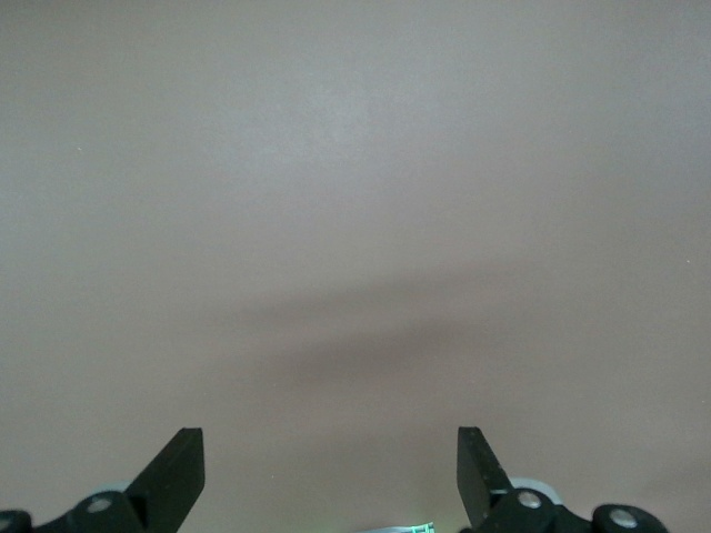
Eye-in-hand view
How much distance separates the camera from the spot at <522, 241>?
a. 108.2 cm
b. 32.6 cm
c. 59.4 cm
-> c.
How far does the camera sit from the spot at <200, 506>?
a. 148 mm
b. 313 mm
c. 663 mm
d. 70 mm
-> c.
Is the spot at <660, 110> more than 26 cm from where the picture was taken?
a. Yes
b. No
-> a.
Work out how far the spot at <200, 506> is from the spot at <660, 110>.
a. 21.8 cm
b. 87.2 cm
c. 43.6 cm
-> b.
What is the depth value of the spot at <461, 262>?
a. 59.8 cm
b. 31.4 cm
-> a.
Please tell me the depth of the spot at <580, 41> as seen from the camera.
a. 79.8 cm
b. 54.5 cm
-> b.
